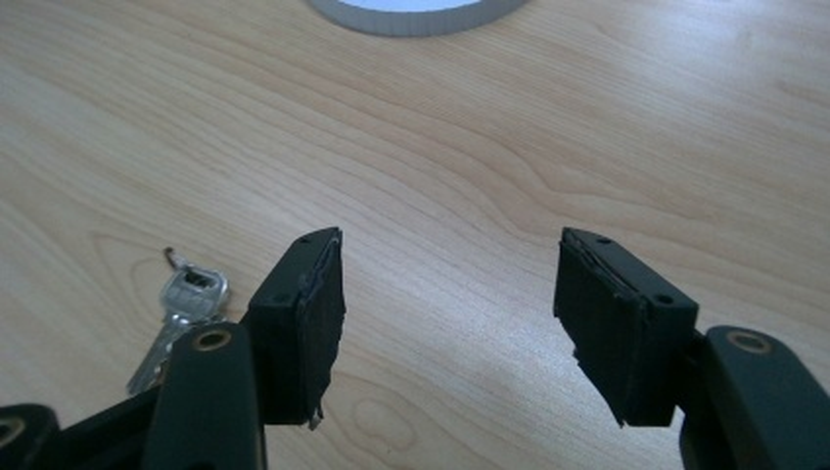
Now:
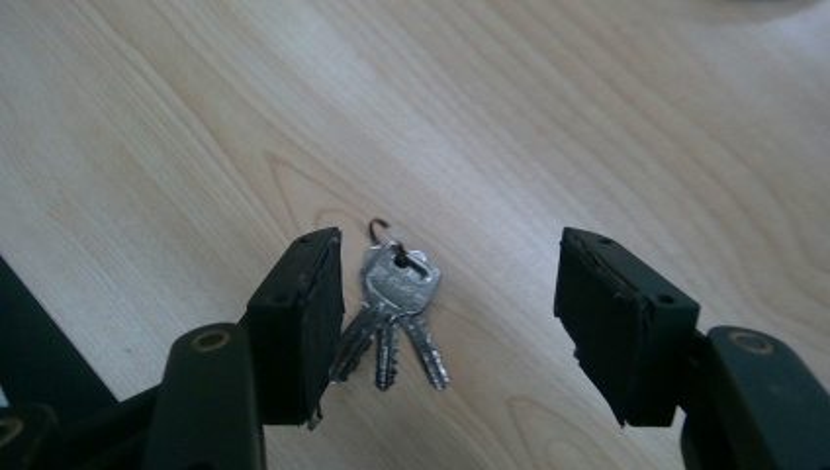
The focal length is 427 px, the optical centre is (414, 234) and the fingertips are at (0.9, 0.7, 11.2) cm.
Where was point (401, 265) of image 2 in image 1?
[190, 280]
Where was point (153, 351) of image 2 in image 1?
out of view
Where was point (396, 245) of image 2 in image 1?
[184, 266]
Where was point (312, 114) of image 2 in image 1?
[127, 194]
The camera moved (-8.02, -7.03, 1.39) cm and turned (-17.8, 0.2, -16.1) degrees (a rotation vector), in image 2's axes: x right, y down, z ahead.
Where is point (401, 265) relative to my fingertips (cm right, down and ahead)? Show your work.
Same point in image 1: (190, 280)
Lens distortion: small
Without the rotation = (190, 280) rotated by (17.8, -0.2, 16.1) degrees = (194, 80)
Parallax in x = 194 − 401 = -207 px
Pixels from centre = 194 − 414 = -220 px
Depth = (focal length × move right − pixels from centre × move ahead) ÷ parallax = (427 × (-8.02) − (-220) × 1.39) ÷ (-207) = (-3424.54 − (-305.8)) ÷ (-207) = -3118.74 ÷ (-207) = 15.1 cm
Right of the camera = (x − centre x) × depth ÷ focal length = (401 − 414) × 15.1 ÷ 427 = -0.5 cm
Down from the camera = (y − centre y) × depth ÷ focal length = (265 − 234) × 15.1 ÷ 427 = 1.1 cm
Offset = (right, down, depth) − fingertips = (-0.5, 1.1, 15.1) − (0.9, 0.7, 11.2) = (-1.4, 0.4, 3.9) cm
Between the fingers? no
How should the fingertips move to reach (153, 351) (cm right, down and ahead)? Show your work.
Same point in image 1: out of view, so can't triangulate
Estimated depth ≈ 15.6 cm
Right of the camera = (x − centre x) × depth ÷ focal length = (153 − 414) × 15.6 ÷ 427 = -9.5 cm
Down from the camera = (y − centre y) × depth ÷ focal length = (351 − 234) × 15.6 ÷ 427 = 4.3 cm
Offset = (right, down, depth) − fingertips = (-9.5, 4.3, 15.6) − (0.9, 0.7, 11.2) = (-10.4, 3.6, 4.4) cm
Between the fingers? no
